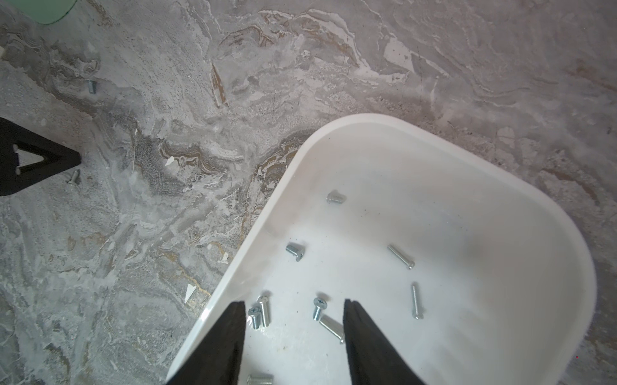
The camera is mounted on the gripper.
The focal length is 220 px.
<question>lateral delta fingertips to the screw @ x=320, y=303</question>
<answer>About 20 mm right.</answer>
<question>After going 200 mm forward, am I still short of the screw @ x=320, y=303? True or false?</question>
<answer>False.</answer>
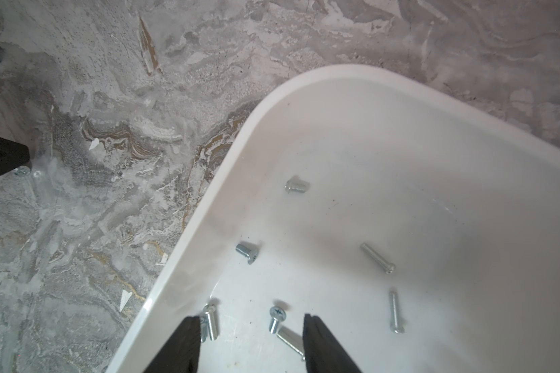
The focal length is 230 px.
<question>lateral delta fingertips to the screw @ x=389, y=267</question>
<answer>About 89 mm right.</answer>
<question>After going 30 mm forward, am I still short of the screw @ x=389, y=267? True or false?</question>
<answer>True.</answer>
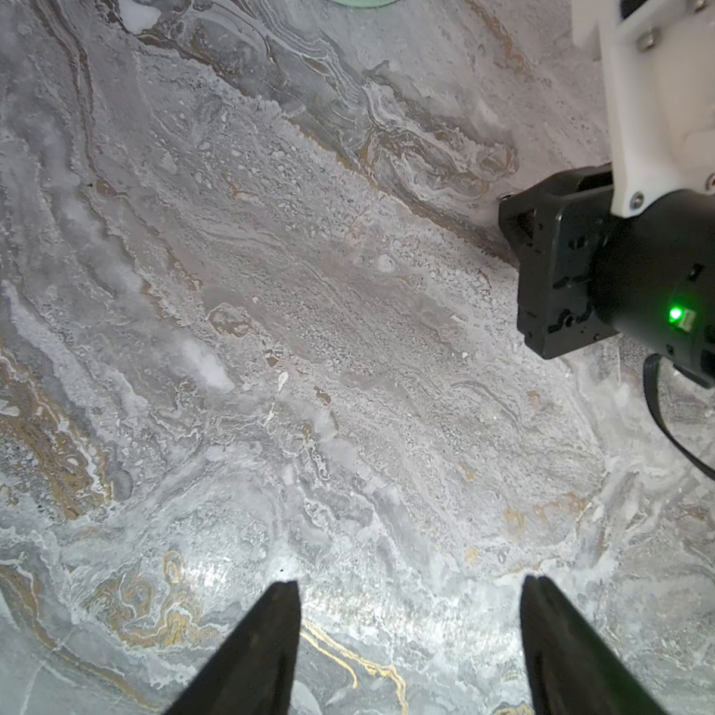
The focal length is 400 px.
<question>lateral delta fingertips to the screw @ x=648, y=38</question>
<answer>About 76 mm right.</answer>
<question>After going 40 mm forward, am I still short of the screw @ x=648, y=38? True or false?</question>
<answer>True.</answer>
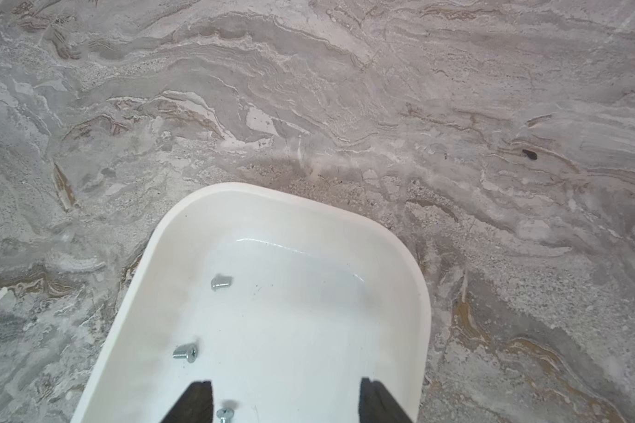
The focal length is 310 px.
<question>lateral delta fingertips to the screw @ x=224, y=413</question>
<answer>About 45 mm left.</answer>
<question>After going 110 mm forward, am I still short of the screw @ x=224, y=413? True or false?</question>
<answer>False.</answer>
